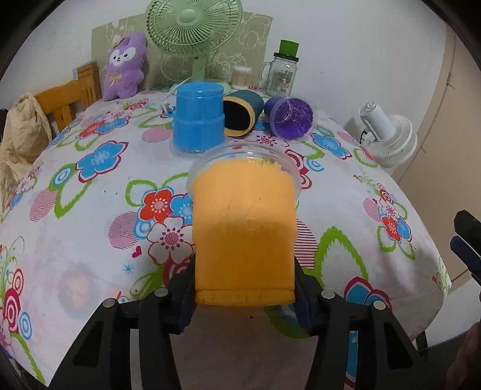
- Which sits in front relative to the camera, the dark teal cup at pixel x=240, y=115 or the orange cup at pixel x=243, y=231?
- The orange cup is closer.
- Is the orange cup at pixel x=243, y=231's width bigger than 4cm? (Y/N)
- Y.
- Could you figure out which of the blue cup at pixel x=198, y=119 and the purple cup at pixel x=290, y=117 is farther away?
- That's the purple cup.
